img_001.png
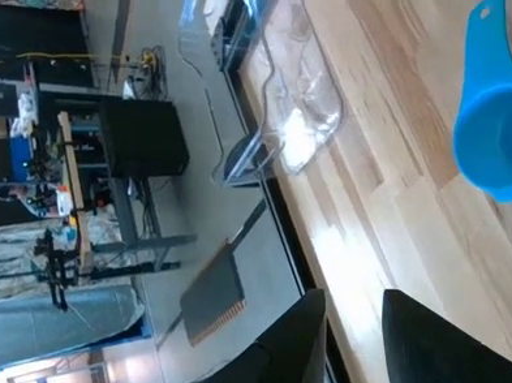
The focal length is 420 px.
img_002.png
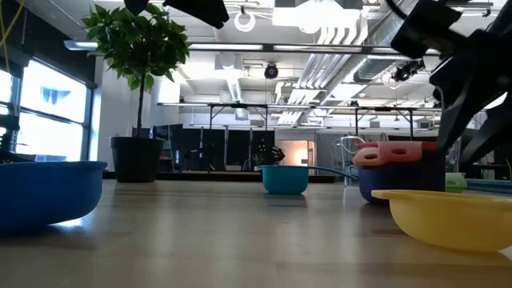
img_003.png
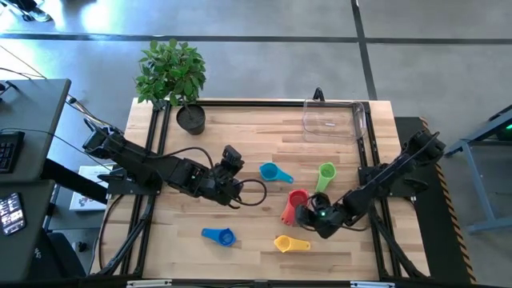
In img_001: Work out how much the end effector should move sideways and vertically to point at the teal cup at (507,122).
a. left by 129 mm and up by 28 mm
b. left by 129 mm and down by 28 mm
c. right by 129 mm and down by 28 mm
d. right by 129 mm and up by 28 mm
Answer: d
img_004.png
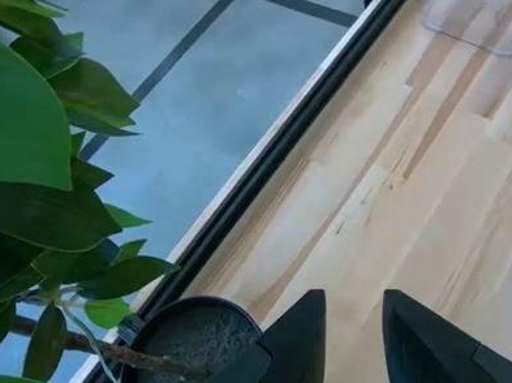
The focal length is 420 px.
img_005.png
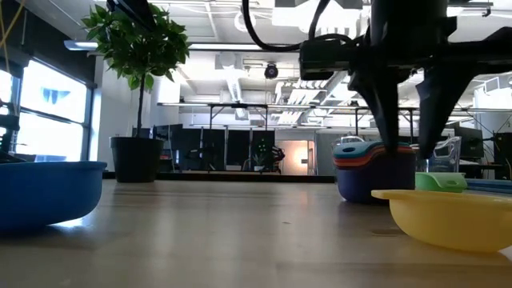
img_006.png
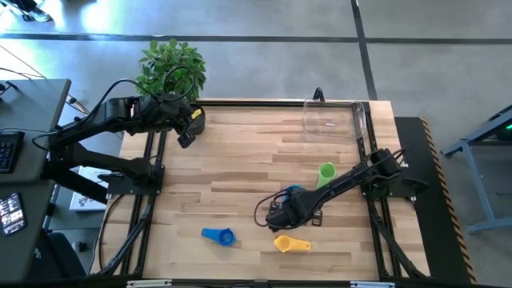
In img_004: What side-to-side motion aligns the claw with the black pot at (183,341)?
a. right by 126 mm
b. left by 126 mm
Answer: b
